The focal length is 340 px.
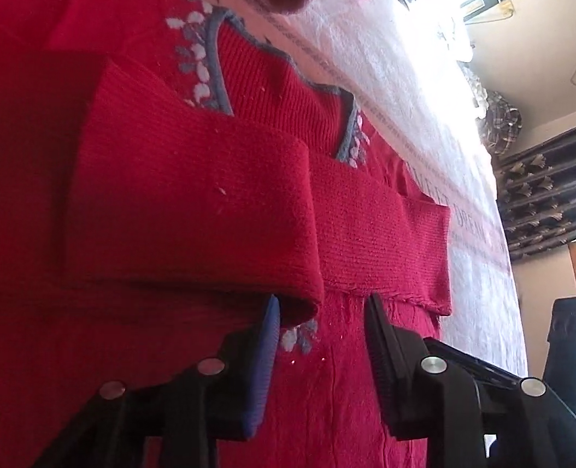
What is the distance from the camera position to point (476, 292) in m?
0.49

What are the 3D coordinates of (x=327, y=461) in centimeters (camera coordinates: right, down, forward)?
(2.0, 13.9, 16.8)

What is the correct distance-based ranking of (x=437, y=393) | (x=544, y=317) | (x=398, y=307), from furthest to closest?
(x=544, y=317) → (x=398, y=307) → (x=437, y=393)

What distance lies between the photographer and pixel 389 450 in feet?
0.69

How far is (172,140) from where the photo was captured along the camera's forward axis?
0.477 ft

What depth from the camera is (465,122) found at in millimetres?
936

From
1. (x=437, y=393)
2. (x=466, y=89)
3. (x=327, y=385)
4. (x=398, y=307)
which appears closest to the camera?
(x=437, y=393)

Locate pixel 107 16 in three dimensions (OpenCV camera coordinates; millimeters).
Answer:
(-107, -120, 140)

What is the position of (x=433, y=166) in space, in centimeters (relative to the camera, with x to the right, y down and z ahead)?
(23.6, -10.9, 50.0)

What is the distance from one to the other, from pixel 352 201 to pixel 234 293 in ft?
0.41

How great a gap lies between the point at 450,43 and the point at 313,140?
135.5 centimetres

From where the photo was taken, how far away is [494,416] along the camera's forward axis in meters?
0.06

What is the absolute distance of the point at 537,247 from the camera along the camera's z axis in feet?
6.62

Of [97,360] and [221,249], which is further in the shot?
[221,249]

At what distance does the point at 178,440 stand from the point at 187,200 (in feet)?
0.35

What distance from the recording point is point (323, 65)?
1.018 feet

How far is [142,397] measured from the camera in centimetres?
7.5

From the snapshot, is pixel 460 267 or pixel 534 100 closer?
pixel 460 267

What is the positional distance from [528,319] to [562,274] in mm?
432

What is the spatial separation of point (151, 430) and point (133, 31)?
0.19 meters

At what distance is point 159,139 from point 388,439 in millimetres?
252

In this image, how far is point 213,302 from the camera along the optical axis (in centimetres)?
15.3

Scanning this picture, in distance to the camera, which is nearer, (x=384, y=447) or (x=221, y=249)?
(x=221, y=249)
